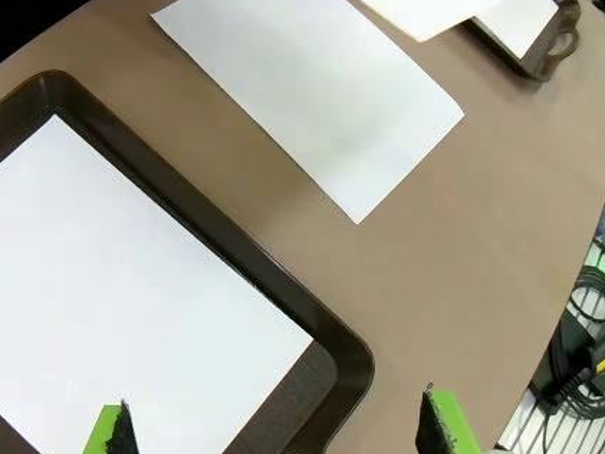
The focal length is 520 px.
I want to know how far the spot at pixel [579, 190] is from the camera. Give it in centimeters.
61
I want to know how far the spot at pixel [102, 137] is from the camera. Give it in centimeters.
42
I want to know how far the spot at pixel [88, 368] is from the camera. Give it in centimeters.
36
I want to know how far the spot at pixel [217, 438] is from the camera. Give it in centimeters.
37
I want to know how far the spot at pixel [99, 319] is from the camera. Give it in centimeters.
37
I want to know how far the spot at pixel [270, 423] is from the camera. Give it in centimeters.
39
